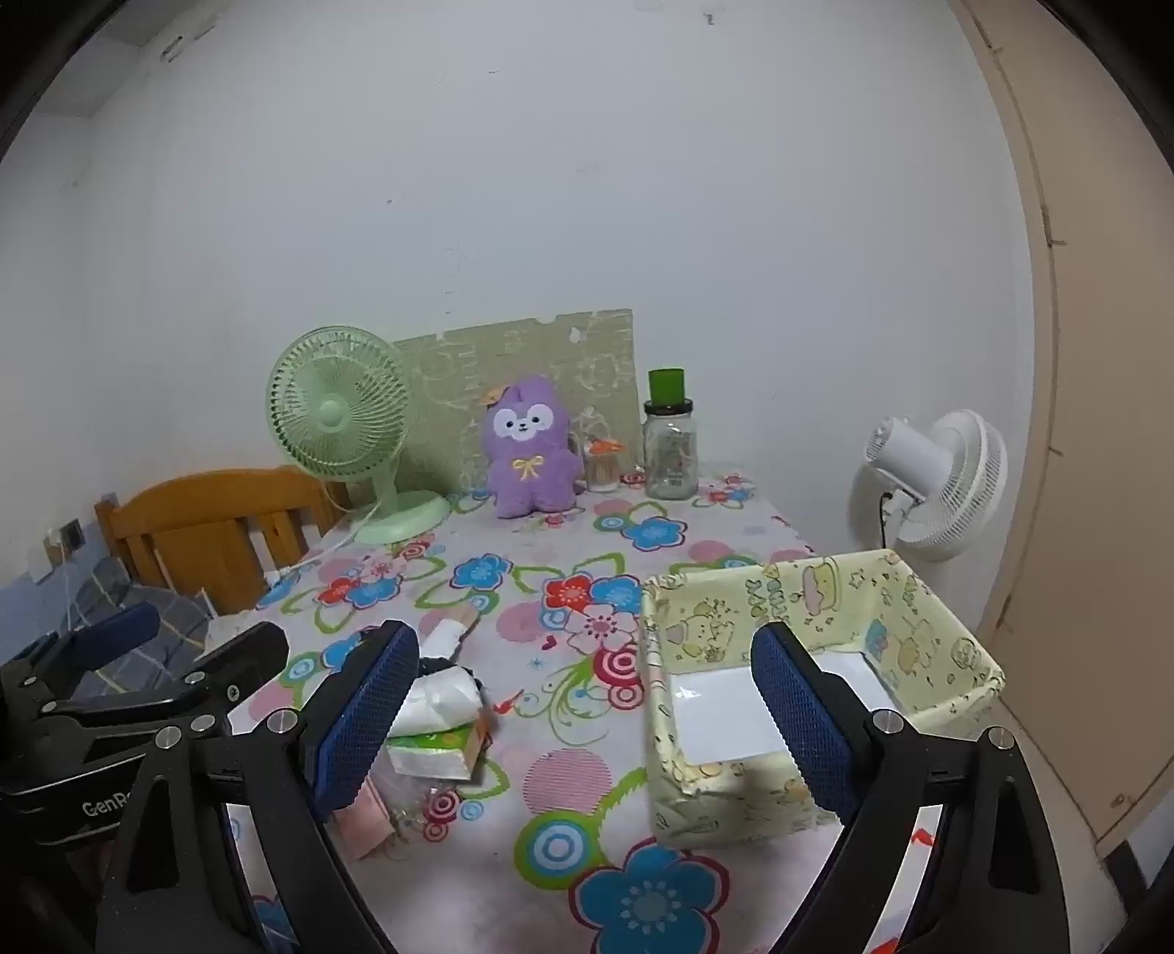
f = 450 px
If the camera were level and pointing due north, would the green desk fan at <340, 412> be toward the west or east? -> west
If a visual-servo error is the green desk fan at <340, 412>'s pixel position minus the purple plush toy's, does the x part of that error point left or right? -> left
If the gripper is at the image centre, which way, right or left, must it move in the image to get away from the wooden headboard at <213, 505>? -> right
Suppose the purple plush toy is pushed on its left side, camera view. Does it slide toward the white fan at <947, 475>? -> yes
